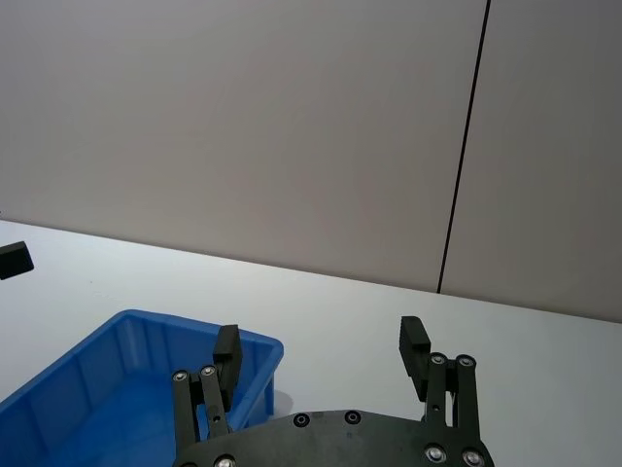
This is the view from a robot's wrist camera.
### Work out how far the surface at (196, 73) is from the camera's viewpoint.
0.555 metres

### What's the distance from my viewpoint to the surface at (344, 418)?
0.103 metres

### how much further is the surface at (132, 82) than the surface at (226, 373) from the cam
0.441 metres

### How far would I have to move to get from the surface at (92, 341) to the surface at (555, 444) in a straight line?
0.432 metres

